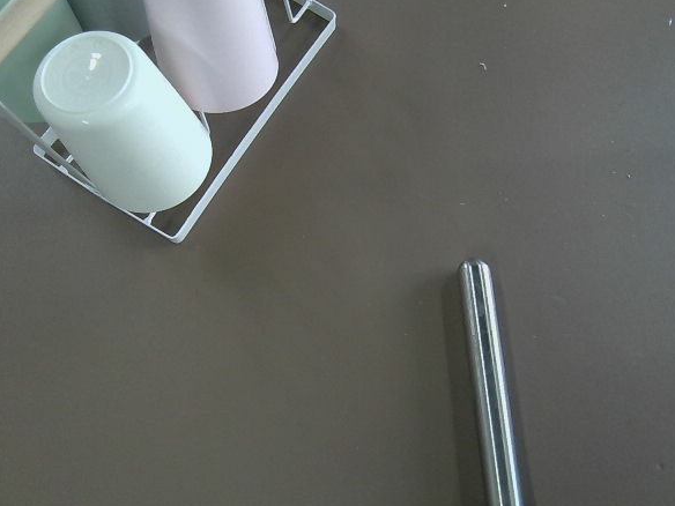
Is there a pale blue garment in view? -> No
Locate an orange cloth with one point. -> Not visible
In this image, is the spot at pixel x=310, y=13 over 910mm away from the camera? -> No
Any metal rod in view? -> Yes
